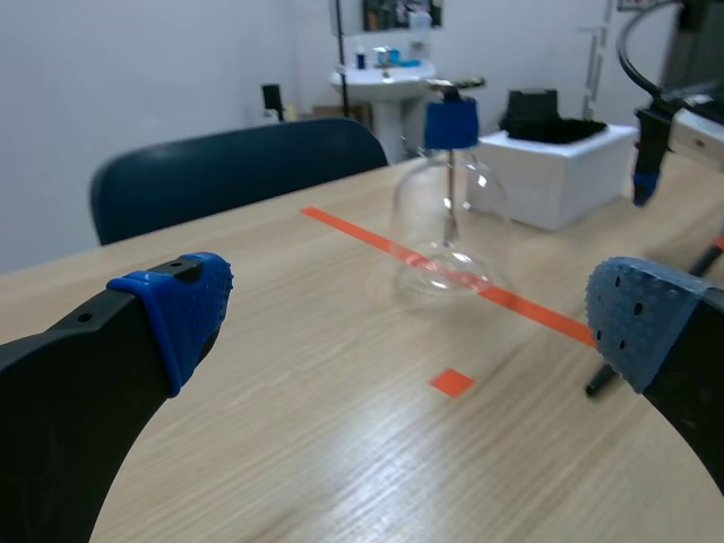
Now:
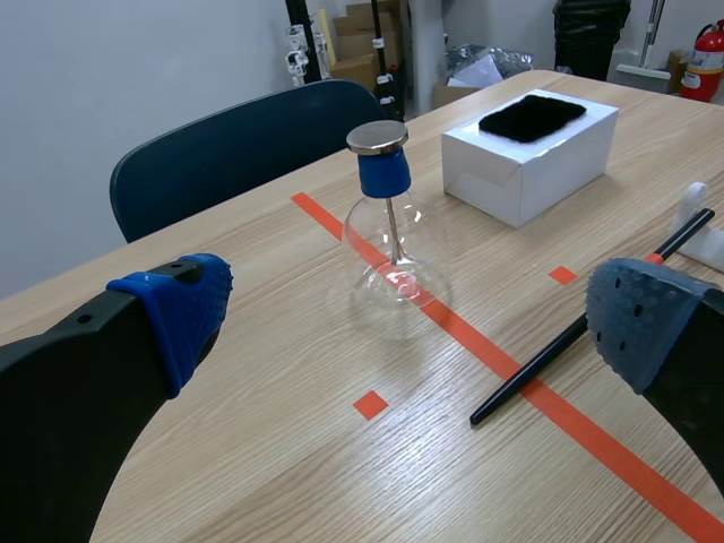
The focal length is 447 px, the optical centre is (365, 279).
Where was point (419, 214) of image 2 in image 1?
[482, 178]
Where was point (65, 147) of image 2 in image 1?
[12, 199]
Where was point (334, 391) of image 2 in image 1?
[400, 371]
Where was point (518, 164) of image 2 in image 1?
[563, 158]
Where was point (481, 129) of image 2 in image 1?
[510, 137]
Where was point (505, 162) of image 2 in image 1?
[547, 158]
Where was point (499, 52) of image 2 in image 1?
hidden
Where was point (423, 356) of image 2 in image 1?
[500, 335]
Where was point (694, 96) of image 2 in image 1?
hidden
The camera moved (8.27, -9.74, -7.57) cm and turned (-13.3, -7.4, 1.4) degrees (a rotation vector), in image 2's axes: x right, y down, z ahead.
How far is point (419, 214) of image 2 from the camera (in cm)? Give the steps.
Match in image 1: (482, 178)
Lens distortion: small
Corrected for the turn = (482, 178) rotated by (13.3, 7.4, -1.4) degrees = (556, 49)
Disparity in y = 49 - 214 = -165 px
Pixels from centre = 49 - 279 = -230 px
Depth = (focal length * move down - pixels from centre * move ahead) / disparity = (447 * (-9.74) - (-230) * (-7.57)) / (-165) = (-4353.78 - 1741.1) / (-165) = -6094.88 / (-165) = 36.9 cm
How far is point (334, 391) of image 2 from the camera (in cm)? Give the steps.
Match in image 1: (400, 371)
Lens distortion: small
Corrected for the turn = (400, 371) rotated by (13.3, 7.4, -1.4) degrees = (459, 265)
Disparity in y = 265 - 391 = -126 px
Pixels from centre = 265 - 279 = -14 px
Depth = (focal length * move down - pixels from centre * move ahead) / disparity = (447 * (-9.74) - (-14) * (-7.57)) / (-126) = (-4353.78 - 105.98) / (-126) = -4459.76 / (-126) = 35.4 cm
